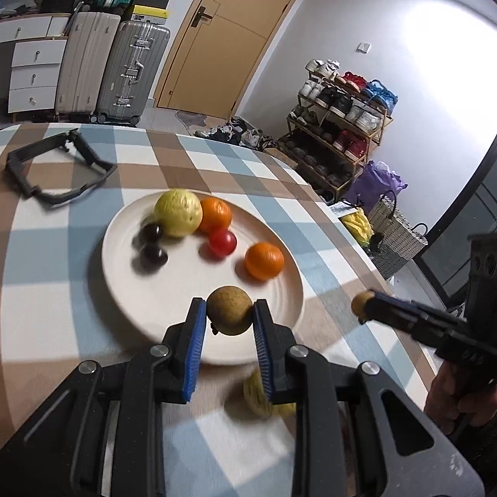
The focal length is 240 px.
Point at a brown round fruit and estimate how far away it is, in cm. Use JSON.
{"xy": [229, 315], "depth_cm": 12.3}
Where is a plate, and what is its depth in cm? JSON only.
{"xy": [127, 287], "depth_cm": 20.9}
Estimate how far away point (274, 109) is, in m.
2.413
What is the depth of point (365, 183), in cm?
142.0
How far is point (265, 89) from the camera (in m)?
2.457
